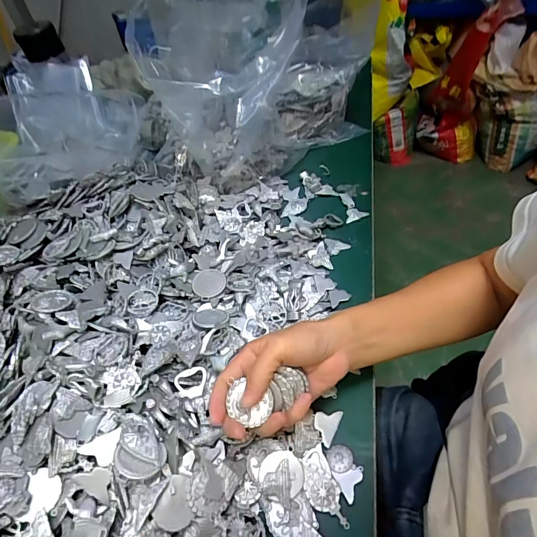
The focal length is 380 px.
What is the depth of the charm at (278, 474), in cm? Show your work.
Edge pixels: (283, 450), (283, 504)
Actual size ~ 4.6 cm
Size in the image = 504 - 450 = 54 px
Depth = focal length * actual size / size in the image = 380 * 4.6 / 54 = 32.4 cm
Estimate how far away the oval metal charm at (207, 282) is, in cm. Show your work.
Edge pixels: (191, 284), (226, 284)
Actual size ~ 4.2 cm
Size in the image = 226 - 191 = 35 px
Depth = focal length * actual size / size in the image = 380 * 4.2 / 35 = 45.6 cm
